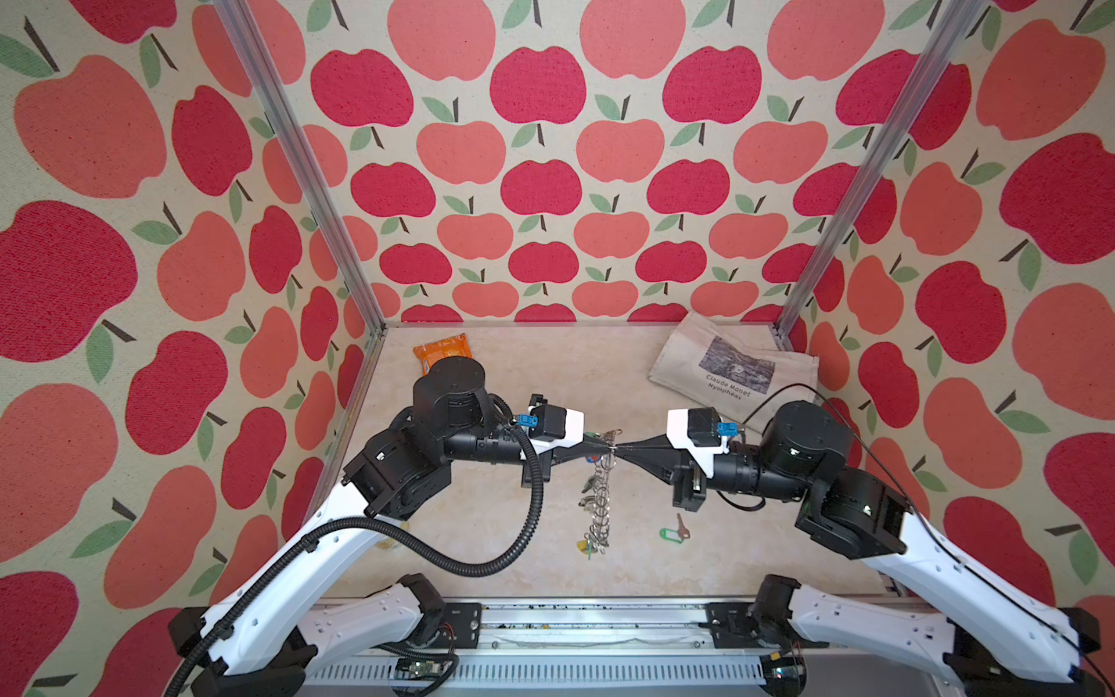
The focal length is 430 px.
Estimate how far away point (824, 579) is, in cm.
79.9
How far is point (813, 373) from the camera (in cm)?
103.9
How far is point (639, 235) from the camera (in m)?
1.08
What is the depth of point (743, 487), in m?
0.46
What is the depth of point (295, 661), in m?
0.44
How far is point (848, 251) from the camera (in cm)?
99.9
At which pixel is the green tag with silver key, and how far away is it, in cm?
(678, 535), 85.0 cm
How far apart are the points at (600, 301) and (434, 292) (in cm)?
47.5
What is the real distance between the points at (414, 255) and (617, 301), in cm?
56.8
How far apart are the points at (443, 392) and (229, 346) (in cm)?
54.2
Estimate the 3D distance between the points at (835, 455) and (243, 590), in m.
0.56
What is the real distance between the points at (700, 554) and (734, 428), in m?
0.55
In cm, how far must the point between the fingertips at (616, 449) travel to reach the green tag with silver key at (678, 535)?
44.7
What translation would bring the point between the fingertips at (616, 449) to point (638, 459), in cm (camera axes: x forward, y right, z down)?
-0.1, 2.6, 1.2
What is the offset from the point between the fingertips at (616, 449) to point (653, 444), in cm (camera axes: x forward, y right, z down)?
-2.6, 3.8, -1.0
